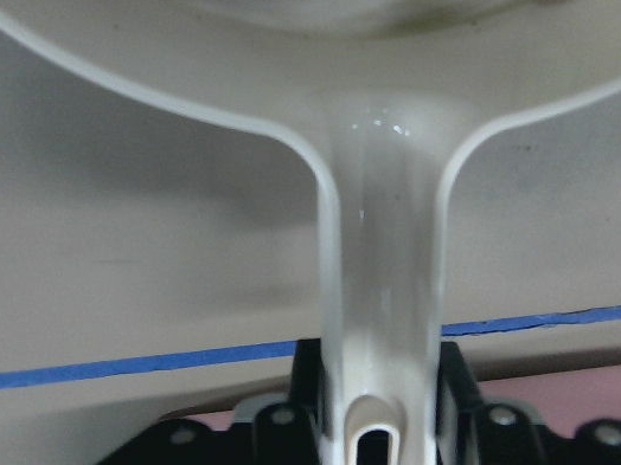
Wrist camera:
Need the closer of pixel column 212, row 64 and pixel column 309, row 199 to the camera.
pixel column 212, row 64
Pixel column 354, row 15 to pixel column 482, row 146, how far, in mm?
73 mm
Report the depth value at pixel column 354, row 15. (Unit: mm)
163 mm
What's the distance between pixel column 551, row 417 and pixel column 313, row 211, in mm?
150 mm
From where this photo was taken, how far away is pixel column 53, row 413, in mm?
245 mm
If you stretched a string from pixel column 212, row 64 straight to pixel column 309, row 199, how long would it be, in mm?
77 mm
